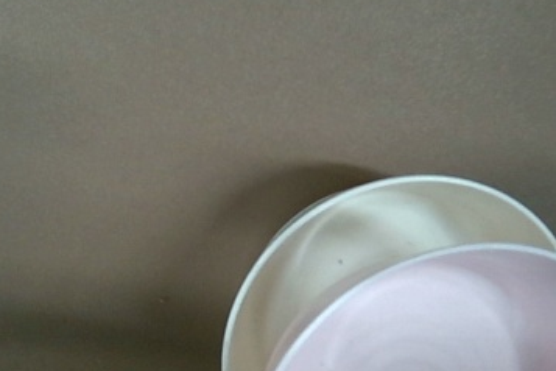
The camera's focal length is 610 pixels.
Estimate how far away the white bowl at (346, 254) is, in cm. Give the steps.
True span ≈ 10.9 cm
Opposite edges: (223, 345), (503, 193)
Span in the image = √((503 - 223)² + (345 - 193)²) = 319 px
Distance from the camera = focal length · true span / span in the image = 610 · 10.9 / 319 = 20.8 cm
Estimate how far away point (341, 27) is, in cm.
20.1
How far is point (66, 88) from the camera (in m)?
0.19
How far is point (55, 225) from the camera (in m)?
0.21
